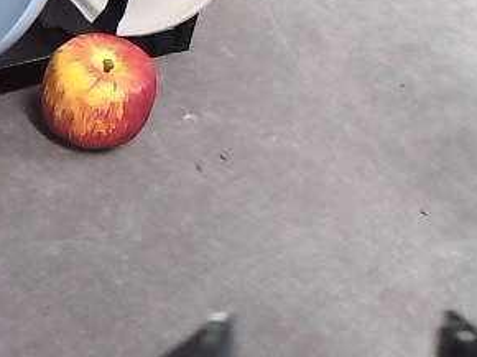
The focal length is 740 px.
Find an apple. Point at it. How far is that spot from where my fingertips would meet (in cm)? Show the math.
Where the fingertips would meet: pixel (337, 337), depth ≈ 13.3 cm
Apple: pixel (101, 79), depth ≈ 47.1 cm
Ahead = object depth - fingertip depth = 47.1 - 13.3 = 33.8 cm
Right of the fingertips ≈ -14.9 cm
Down from the fingertips ≈ -9.4 cm
Distance = sqrt(ahead^2 + right^2 + down^2) = sqrt(33.8^2 + (-14.9)^2 + (-9.4)^2) = 38.1 cm
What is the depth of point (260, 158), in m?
0.57
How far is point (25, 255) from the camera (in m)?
0.42
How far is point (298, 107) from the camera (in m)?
0.64
